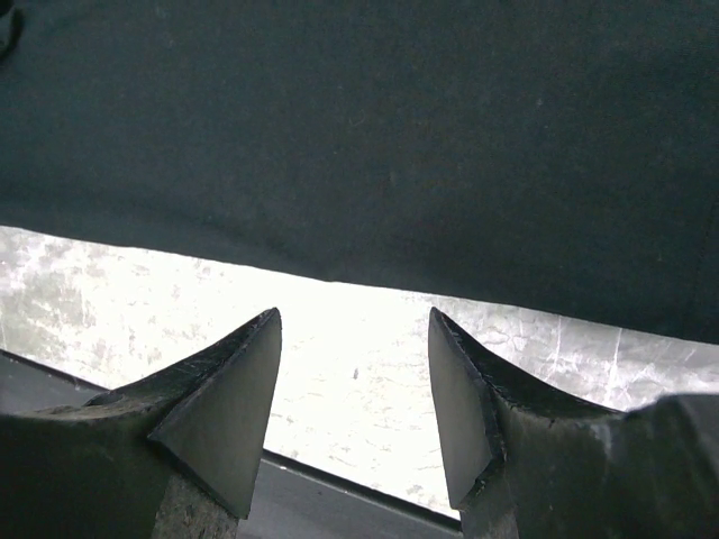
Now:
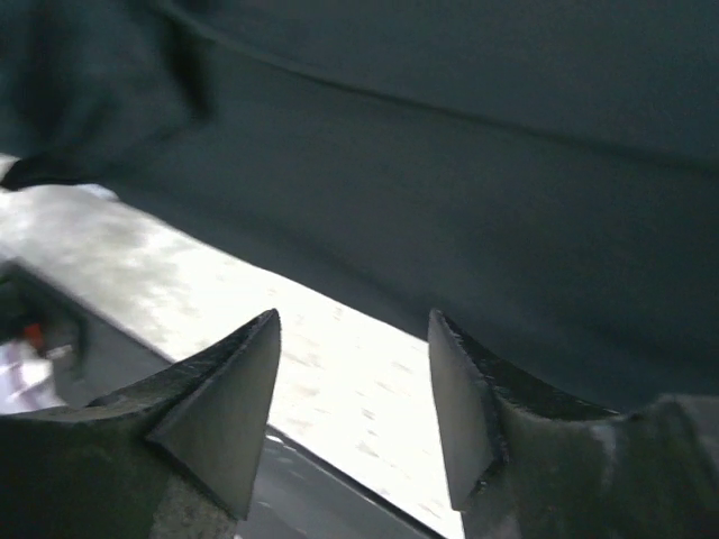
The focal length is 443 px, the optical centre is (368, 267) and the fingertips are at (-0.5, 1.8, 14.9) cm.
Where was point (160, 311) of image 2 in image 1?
[53, 329]
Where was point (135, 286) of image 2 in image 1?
[25, 310]
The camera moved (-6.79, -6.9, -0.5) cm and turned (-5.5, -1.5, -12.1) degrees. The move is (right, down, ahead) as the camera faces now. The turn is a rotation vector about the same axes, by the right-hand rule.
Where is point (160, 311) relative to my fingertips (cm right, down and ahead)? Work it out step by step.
Same point in image 1: (53, 329)
Lens distortion: small
Without the rotation = (53, 329) rotated by (5.5, 1.5, 12.1) degrees = (69, 221)
Disparity in x = 69 − 160 = -91 px
Pixels from centre = 69 − 368 = -299 px
Depth = (focal length × move right − pixels from centre × move ahead) ÷ disparity = (443 × (-6.79) − (-299) × (-0.5)) ÷ (-91) = (-3007.97 − 149.5) ÷ (-91) = -3157.47 ÷ (-91) = 34.7 cm
Right of the camera ≈ -16.5 cm
Down from the camera ≈ 3.5 cm
Offset = (right, down, depth) − fingertips = (-16.5, 3.5, 34.7) − (-0.5, 1.8, 14.9) = (-16.0, 1.7, 19.8) cm
Between the fingers? no
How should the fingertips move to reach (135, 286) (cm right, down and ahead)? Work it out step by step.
Same point in image 1: (25, 310)
Lens distortion: small
Without the rotation = (25, 310) rotated by (5.5, 1.5, 12.1) degrees = (45, 197)
Disparity in x = 45 − 135 = -90 px
Pixels from centre = 45 − 368 = -323 px
Depth = (focal length × move right − pixels from centre × move ahead) ÷ disparity = (443 × (-6.79) − (-323) × (-0.5)) ÷ (-90) = (-3007.97 − 161.5) ÷ (-90) = -3169.47 ÷ (-90) = 35.2 cm
Right of the camera ≈ -18.7 cm
Down from the camera ≈ 1.6 cm
Offset = (right, down, depth) − fingertips = (-18.7, 1.6, 35.2) − (-0.5, 1.8, 14.9) = (-18.2, -0.2, 20.3) cm
Between the fingers? no
